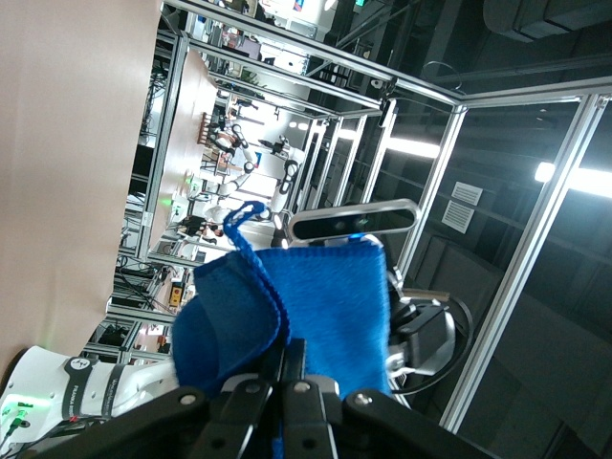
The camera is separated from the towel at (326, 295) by 7 inches.
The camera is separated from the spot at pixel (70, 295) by 39 inches.
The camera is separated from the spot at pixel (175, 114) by 76 inches.
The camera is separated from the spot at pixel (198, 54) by 85 inches.
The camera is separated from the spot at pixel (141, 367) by 34 inches.
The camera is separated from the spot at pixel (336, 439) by 4 inches.
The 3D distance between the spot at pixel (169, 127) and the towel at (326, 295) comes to 76 inches.
